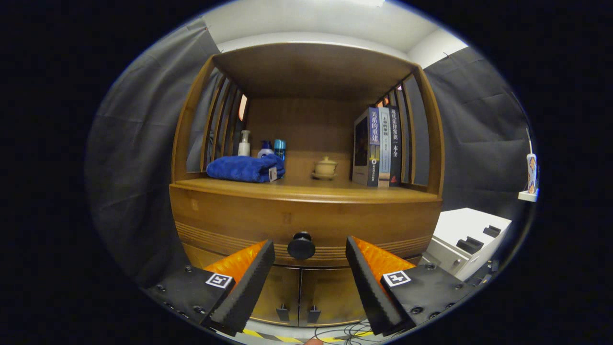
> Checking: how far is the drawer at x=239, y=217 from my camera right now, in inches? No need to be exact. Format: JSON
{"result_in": 9}
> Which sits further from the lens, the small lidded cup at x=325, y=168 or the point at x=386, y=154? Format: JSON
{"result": "small lidded cup at x=325, y=168"}
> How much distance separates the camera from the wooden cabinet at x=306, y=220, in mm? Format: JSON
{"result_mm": 242}
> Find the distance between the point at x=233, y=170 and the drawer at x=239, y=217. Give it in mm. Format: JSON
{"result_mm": 156}
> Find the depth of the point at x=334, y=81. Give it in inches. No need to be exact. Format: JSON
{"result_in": 17}
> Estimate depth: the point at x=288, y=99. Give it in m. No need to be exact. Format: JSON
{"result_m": 0.58}
